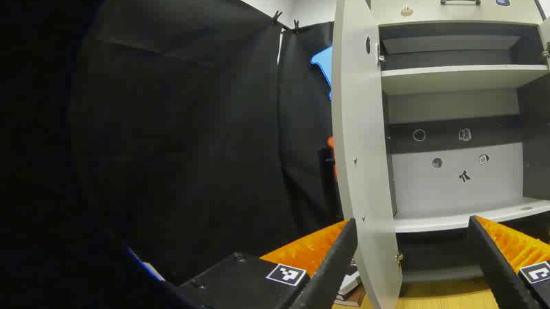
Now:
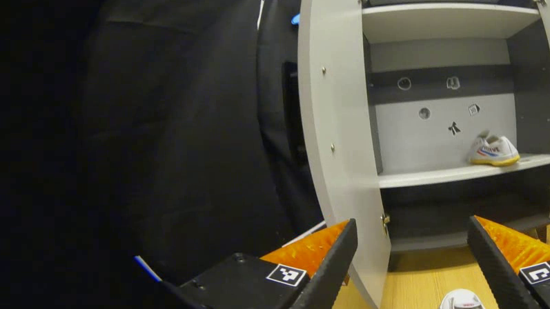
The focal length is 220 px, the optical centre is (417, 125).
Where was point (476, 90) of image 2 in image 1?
[486, 140]
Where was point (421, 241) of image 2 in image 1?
[430, 277]
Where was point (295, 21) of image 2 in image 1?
[314, 61]
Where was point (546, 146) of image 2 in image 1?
[548, 194]
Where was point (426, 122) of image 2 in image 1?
[438, 171]
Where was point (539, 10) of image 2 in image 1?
[548, 65]
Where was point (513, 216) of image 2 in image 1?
hidden
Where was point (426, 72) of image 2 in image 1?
[439, 124]
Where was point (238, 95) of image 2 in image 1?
[259, 132]
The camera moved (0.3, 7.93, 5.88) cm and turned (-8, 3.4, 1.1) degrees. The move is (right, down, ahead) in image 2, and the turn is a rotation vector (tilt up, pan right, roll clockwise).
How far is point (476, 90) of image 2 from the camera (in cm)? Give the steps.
In image 1: (486, 140)
Lens distortion: too large to triangulate
Estimated depth: about 69.9 cm
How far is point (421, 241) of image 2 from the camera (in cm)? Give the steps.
In image 1: (430, 277)
Lens distortion: too large to triangulate
Estimated depth: about 47.3 cm
